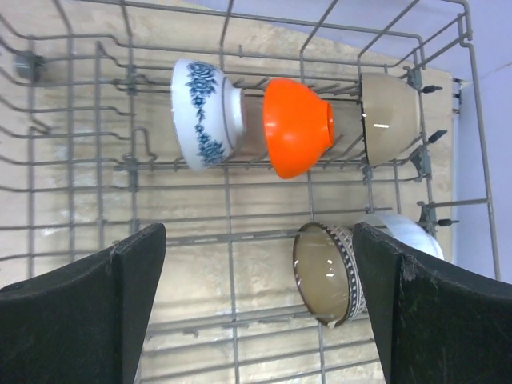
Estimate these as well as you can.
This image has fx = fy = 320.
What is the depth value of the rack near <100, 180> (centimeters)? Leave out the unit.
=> 37.1
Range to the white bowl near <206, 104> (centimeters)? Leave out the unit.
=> 28.7
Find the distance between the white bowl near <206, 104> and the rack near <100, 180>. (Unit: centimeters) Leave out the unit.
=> 17.7
